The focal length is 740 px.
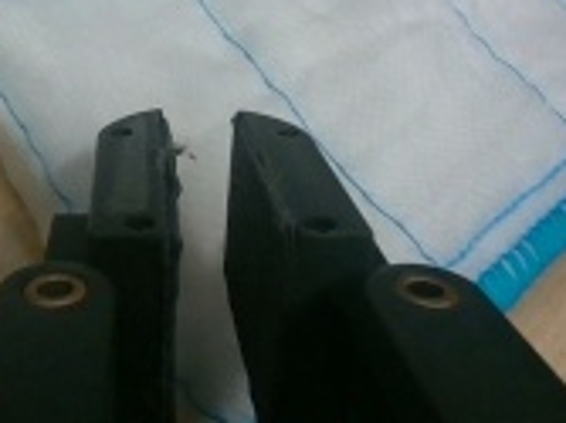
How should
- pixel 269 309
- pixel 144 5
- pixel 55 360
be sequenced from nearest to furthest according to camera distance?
pixel 55 360, pixel 269 309, pixel 144 5

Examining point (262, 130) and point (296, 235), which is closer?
point (296, 235)

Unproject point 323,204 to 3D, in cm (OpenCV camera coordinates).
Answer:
(0.4, -0.1, 8.2)

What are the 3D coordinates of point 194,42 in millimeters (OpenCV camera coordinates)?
(-15, -30, 126)

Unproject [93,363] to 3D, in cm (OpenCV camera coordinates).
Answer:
(-1.6, 1.3, 6.0)

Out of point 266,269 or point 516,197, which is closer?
point 266,269

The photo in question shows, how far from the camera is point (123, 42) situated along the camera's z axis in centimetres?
11.8

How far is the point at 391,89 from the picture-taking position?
0.139 metres

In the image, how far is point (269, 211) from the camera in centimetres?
8.2

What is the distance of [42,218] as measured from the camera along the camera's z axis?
0.100 meters

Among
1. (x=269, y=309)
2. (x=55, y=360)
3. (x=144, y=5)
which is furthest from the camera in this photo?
(x=144, y=5)

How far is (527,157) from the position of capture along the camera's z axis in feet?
0.482

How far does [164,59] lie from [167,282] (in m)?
0.056

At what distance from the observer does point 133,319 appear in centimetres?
7.6

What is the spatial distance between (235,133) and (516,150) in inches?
2.66

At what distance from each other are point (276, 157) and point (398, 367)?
33 millimetres

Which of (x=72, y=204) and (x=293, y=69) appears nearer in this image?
(x=72, y=204)

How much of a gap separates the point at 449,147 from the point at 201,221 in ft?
0.174

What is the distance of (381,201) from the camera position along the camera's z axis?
0.123 m

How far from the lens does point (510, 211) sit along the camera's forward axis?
0.452 ft

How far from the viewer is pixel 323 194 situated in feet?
0.275

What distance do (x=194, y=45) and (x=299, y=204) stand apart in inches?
2.19
